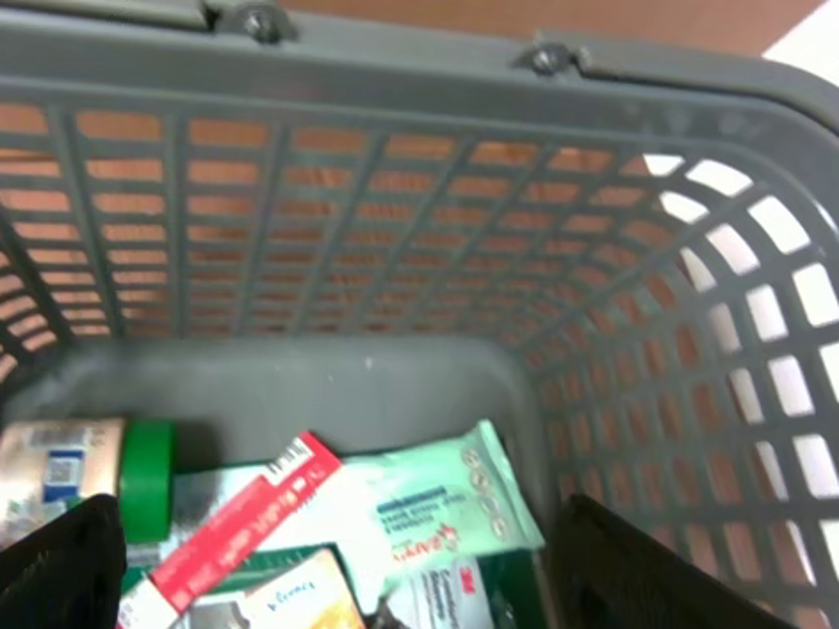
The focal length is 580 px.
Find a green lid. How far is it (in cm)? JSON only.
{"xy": [148, 437], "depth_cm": 30.0}
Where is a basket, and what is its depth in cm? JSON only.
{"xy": [549, 234], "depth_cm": 29.8}
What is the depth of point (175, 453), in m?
0.326
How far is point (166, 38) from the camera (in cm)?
16.5
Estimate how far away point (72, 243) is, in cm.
25.6
